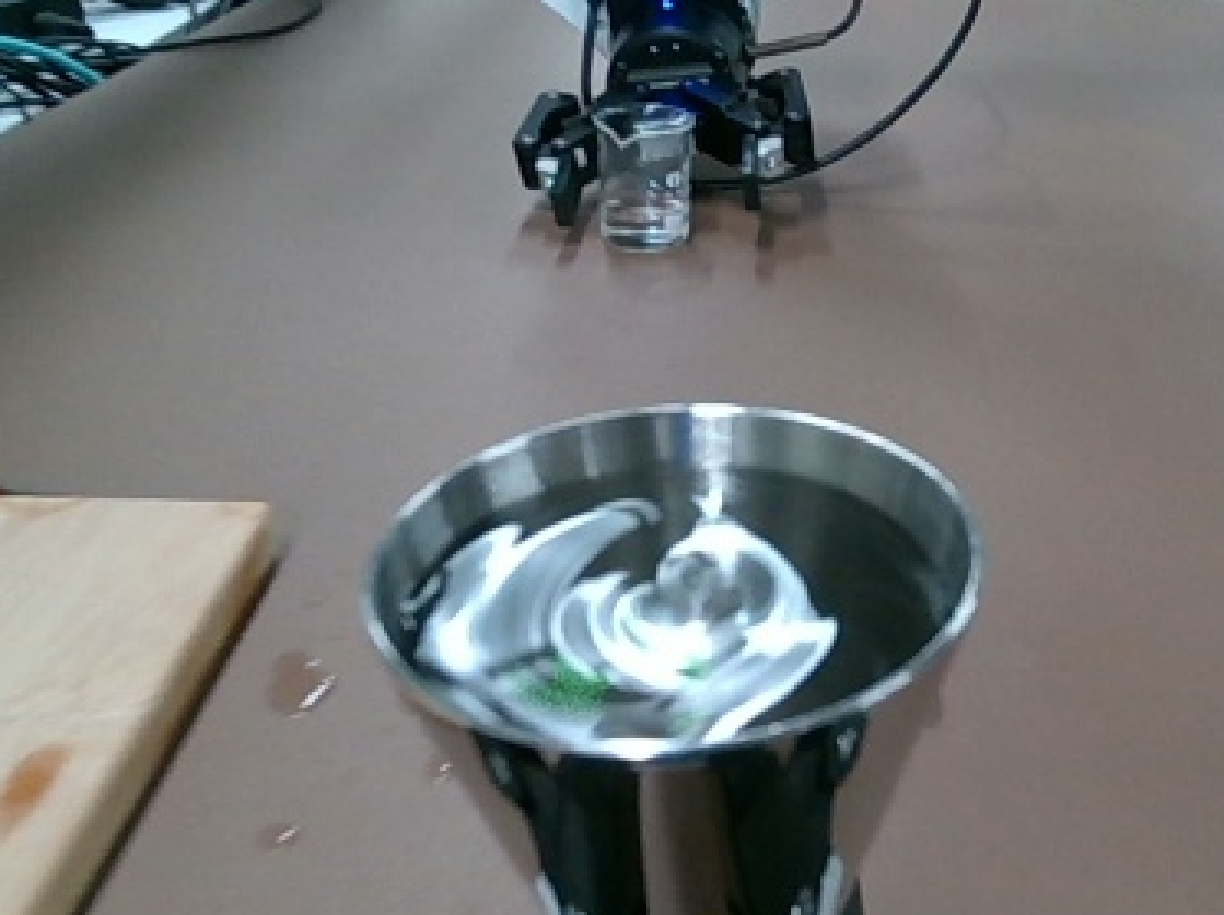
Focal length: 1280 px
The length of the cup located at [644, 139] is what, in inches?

2.7 inches

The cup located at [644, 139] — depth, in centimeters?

59.5 centimeters

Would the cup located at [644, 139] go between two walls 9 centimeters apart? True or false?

true

